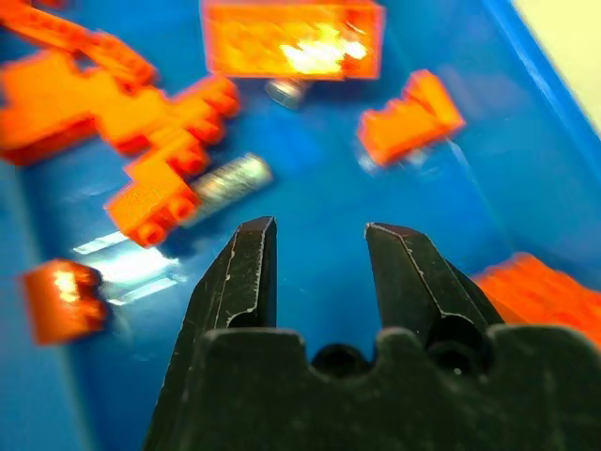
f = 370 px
The distance between the camera and the spot at pixel (102,135) comes out to 16 cm.
The spot at pixel (236,74) and the spot at pixel (254,232) differ in depth, and the closer of them is the spot at pixel (254,232).
Of the spot at pixel (496,28) and the spot at pixel (53,416), the one with the larger depth is the spot at pixel (496,28).
The spot at pixel (72,320) is at a depth of 13 cm.
The spot at pixel (108,410) is at a depth of 13 cm.
A string stretched from the spot at pixel (236,74) to the spot at pixel (108,410) would measure 14 cm.
